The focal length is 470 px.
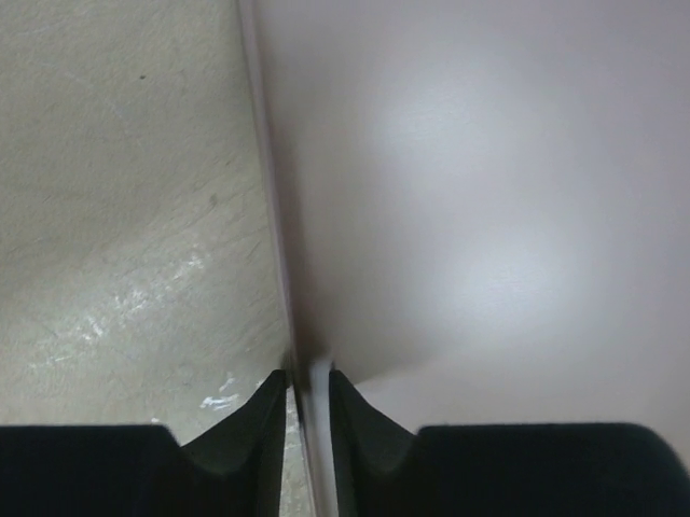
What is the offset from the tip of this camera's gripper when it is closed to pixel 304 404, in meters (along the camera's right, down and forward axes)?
(-0.002, 0.011, 0.010)

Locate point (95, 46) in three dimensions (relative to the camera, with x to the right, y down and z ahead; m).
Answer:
(-0.070, -0.059, 0.126)

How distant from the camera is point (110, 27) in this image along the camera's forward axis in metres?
0.125

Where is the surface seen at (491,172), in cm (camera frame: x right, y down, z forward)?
(4.3, -2.5, 14.1)

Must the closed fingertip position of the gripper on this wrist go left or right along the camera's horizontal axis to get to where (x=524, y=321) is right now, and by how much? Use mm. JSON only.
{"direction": "right", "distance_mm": 69}

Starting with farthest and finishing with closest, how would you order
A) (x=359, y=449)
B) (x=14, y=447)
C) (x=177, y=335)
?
(x=177, y=335) → (x=359, y=449) → (x=14, y=447)

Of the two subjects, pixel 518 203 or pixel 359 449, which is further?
pixel 518 203

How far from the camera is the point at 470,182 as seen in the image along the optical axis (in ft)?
0.463

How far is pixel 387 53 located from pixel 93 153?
0.294ft

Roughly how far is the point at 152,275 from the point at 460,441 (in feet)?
0.418

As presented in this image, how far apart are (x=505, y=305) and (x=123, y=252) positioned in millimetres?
120

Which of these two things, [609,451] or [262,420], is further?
[262,420]

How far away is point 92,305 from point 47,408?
0.043m

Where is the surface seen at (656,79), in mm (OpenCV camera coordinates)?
(88, -51, 138)

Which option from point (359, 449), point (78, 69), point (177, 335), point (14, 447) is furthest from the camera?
point (177, 335)

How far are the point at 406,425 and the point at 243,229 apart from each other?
0.281ft

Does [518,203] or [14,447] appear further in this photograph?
[518,203]

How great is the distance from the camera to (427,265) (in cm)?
14.6

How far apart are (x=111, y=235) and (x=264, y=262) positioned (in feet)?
0.156

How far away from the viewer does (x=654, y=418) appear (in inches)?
6.46

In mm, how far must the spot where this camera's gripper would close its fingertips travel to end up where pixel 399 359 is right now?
31

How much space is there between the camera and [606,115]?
139mm

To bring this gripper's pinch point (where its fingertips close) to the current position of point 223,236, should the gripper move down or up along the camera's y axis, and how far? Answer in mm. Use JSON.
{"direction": "up", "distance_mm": 45}

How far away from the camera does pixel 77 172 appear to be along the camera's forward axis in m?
0.133

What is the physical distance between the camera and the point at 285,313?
14.7cm

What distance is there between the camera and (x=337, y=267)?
0.473ft

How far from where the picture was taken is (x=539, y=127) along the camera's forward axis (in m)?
0.139
